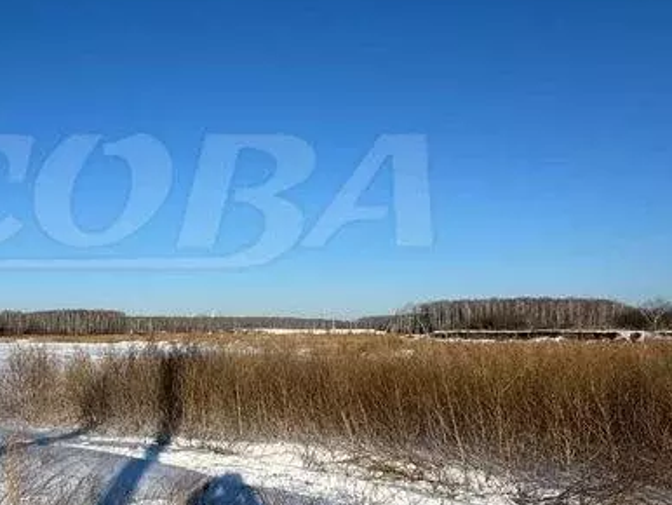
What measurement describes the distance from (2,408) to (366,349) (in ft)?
26.6

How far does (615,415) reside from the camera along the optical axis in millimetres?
9277

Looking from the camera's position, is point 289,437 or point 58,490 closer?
point 58,490

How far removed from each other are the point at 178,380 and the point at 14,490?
22.3ft

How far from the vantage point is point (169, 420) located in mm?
12300

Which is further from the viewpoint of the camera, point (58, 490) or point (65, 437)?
point (65, 437)

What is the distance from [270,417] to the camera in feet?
38.1

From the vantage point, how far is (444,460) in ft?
28.9

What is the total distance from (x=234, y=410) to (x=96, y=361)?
4.86 metres

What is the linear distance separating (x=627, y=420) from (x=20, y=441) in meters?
7.39

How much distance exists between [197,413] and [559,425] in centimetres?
571

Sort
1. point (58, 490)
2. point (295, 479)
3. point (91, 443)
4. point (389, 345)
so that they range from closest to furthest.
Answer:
point (58, 490) < point (295, 479) < point (91, 443) < point (389, 345)

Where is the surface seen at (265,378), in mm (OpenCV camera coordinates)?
(-1262, 2227, 12688)

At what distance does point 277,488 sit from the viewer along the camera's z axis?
7788mm

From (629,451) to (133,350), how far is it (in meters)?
10.4

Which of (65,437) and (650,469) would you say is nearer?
(650,469)

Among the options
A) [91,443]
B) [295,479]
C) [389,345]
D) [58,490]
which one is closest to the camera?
[58,490]

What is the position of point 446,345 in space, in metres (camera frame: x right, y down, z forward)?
(2.36, 2.18, 17.40)

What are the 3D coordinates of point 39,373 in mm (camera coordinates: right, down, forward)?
(-6100, 2518, 14191)

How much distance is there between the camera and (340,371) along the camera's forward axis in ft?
41.1

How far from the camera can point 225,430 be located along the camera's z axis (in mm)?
11533

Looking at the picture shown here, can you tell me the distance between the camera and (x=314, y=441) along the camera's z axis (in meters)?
10.4

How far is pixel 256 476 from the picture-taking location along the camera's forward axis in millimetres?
8456
